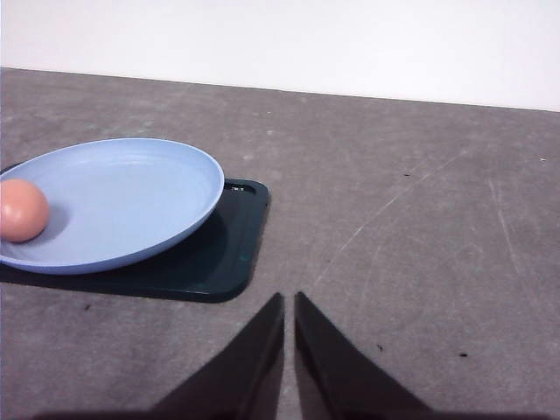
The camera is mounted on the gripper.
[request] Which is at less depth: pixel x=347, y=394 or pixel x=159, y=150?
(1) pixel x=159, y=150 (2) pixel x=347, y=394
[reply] 2
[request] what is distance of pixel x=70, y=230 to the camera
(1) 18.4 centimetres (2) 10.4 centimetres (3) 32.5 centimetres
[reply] 3
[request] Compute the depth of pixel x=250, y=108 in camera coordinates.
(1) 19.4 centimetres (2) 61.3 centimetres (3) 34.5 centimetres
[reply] 2
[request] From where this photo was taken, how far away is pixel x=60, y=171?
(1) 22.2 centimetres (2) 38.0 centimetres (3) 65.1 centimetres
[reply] 2
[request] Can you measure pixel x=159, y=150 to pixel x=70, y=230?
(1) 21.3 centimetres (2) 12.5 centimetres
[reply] 2
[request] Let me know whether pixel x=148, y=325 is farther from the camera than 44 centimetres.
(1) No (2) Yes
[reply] 1
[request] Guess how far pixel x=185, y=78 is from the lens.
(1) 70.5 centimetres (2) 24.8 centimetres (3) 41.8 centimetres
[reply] 1
